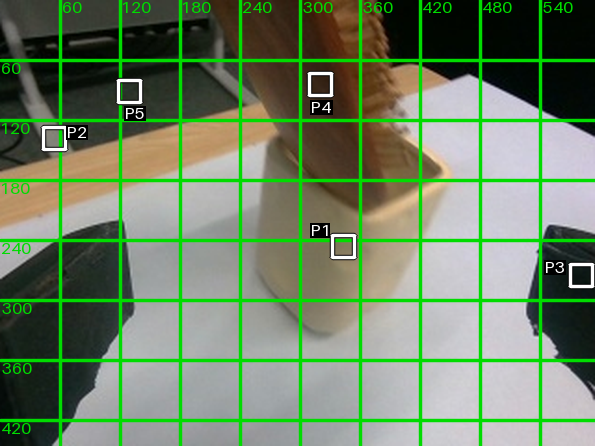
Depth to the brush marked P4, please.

13.4 cm

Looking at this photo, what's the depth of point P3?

7.4 cm

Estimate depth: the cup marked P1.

20.1 cm

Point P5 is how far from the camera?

158.6 cm

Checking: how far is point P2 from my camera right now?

129.7 cm

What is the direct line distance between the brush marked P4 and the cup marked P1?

8.9 cm

